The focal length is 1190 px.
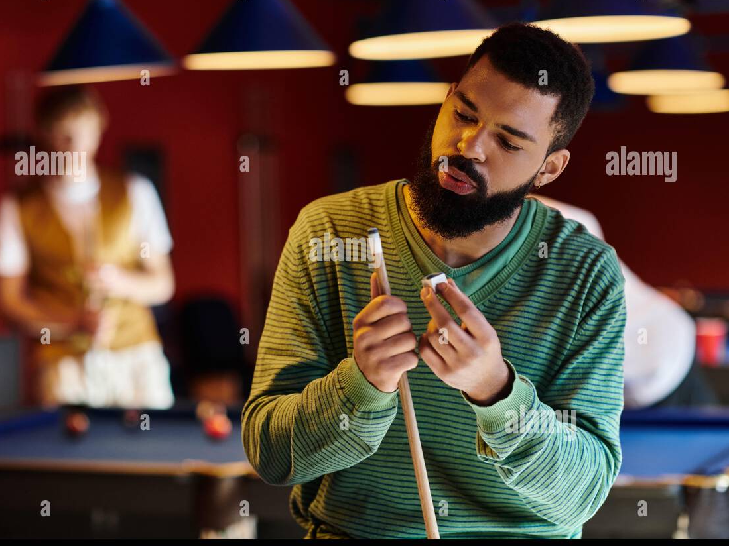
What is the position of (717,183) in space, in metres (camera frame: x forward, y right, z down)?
(8.38, 2.47, -0.62)

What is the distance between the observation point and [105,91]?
655 centimetres

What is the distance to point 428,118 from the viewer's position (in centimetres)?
178

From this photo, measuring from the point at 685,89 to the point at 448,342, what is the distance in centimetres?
350

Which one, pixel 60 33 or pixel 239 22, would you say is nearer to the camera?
pixel 239 22

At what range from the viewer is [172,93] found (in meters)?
7.06

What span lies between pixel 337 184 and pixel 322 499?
268 inches

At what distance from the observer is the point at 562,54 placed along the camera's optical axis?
154 cm

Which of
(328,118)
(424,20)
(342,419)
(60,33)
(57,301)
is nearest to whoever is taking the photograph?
(342,419)

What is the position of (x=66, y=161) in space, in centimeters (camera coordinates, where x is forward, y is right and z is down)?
(408, -102, -38)

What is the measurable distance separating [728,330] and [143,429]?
3767mm

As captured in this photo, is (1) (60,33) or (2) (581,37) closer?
(2) (581,37)

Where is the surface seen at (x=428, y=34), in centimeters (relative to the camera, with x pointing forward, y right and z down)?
(254, 14, -51)

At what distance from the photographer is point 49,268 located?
4271 millimetres

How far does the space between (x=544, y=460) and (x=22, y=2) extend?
509 centimetres

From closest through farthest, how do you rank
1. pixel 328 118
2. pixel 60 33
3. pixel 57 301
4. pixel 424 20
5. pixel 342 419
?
pixel 342 419
pixel 424 20
pixel 57 301
pixel 60 33
pixel 328 118

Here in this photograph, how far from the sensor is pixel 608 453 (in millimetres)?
1575

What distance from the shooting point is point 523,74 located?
151 cm

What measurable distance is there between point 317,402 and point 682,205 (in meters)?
7.38

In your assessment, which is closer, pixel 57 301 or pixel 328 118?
pixel 57 301

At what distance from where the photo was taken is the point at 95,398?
4228 millimetres

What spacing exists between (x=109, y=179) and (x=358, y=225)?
9.22 feet

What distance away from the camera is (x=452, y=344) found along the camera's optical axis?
137cm
